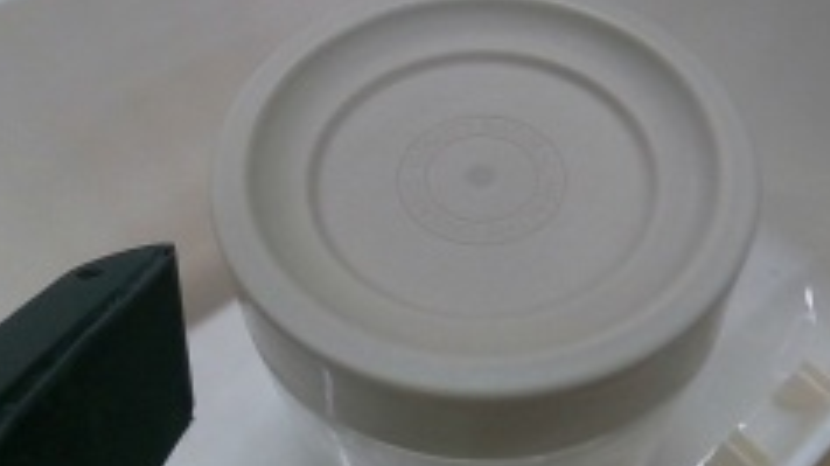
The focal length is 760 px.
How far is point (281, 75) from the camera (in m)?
0.119
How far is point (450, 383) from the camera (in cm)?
9.0
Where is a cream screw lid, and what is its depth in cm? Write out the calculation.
Location: (485, 176)
Opposite edges: (215, 220), (754, 220)
Size in pixels = 754 - 215 = 539 px
Physical size ≈ 7.3 cm
Distance = focal length × physical size / size in pixels = 760 × 7.3 / 539 = 10.3 cm
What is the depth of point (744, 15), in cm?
17.7
